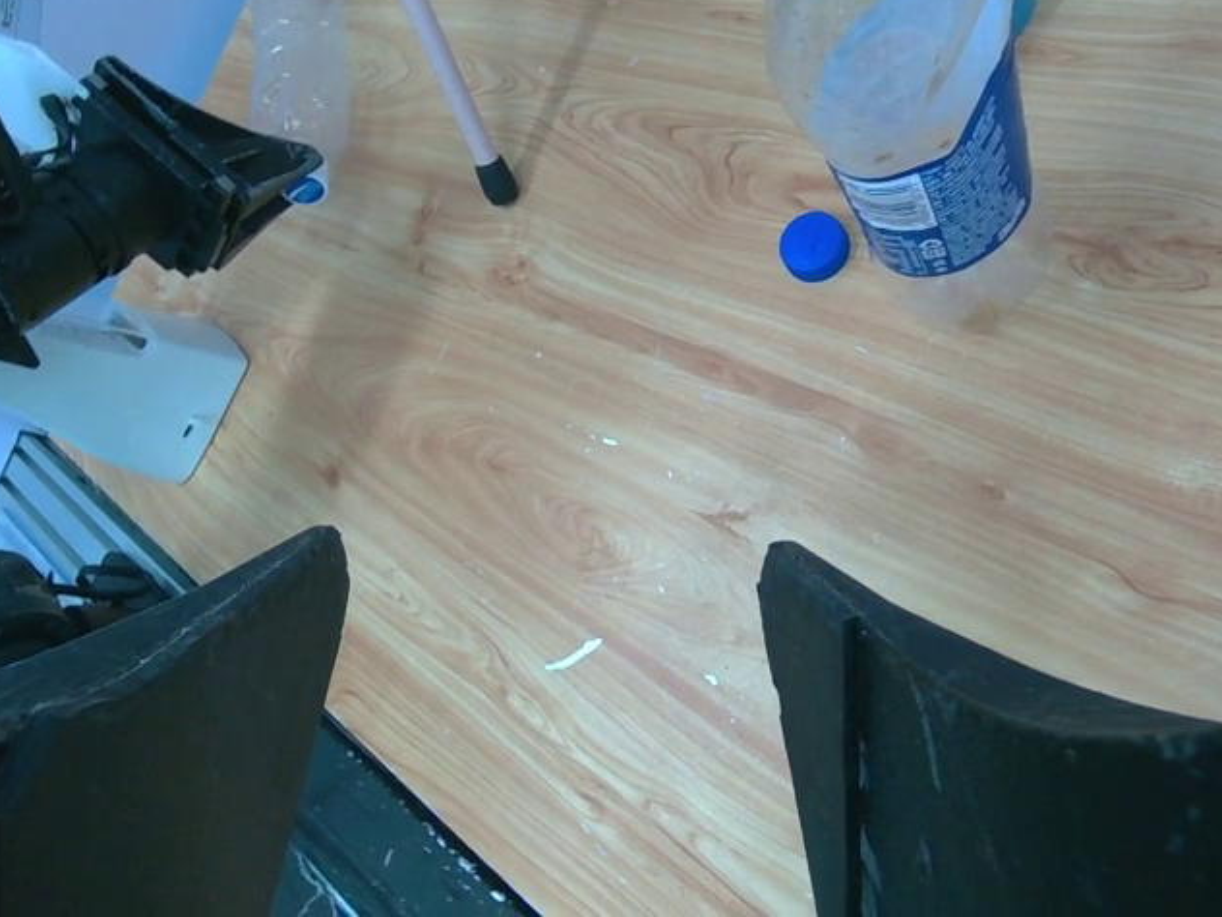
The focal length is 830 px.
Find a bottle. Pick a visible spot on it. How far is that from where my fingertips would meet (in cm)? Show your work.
Where the fingertips would meet: pixel (550, 548), depth ≈ 14.9 cm
Bottle: pixel (292, 41), depth ≈ 58.2 cm
Ahead = object depth − fingertip depth = 58.2 − 14.9 = 43.3 cm
Right of the fingertips ≈ -19.9 cm
Down from the fingertips ≈ -30.5 cm
Distance = √(ahead² + right² + down²) = √(43.3² + (-19.9)² + (-30.5)²) = 56.6 cm
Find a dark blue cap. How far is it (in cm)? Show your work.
Pixel: (816, 235)
Edge pixels: (814, 211), (814, 281)
Span in pixels = 281 − 211 = 70 px
Real span ≈ 3.2 cm
Depth = focal length × real span / span in pixels = 830 × 3.2 / 70 = 37.9 cm
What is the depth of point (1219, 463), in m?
0.29
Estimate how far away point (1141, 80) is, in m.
0.33
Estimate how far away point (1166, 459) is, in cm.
29.7
